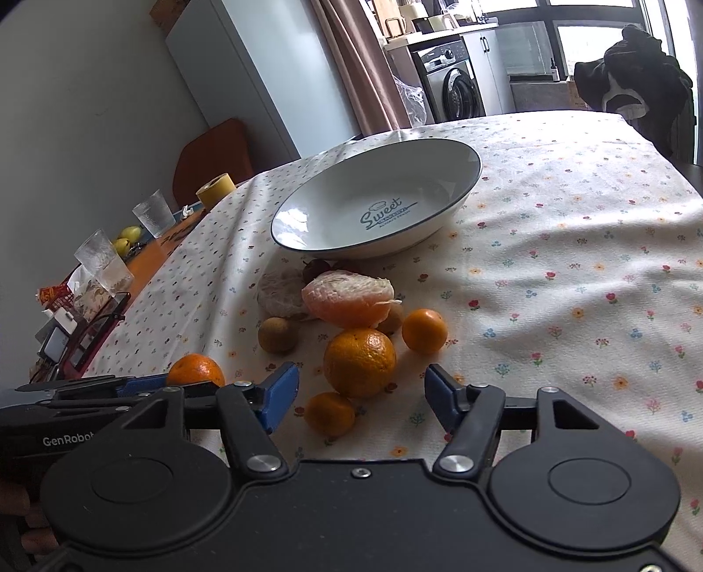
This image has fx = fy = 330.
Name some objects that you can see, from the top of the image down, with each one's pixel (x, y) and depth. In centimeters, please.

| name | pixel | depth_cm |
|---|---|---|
| washing machine | [446, 73] | 149.4 |
| brown chair | [223, 148] | 110.5 |
| yellow tape roll | [211, 194] | 59.5 |
| white oval plate | [386, 199] | 32.9 |
| clear drinking glass | [154, 213] | 67.0 |
| green yellow fruit | [132, 233] | 76.8 |
| green yellow fruit | [122, 246] | 71.2 |
| clear drinking glass | [98, 254] | 45.0 |
| peeled citrus segment | [278, 292] | 25.3 |
| peeled citrus segment | [342, 298] | 18.2 |
| green yellow fruit | [393, 324] | 19.6 |

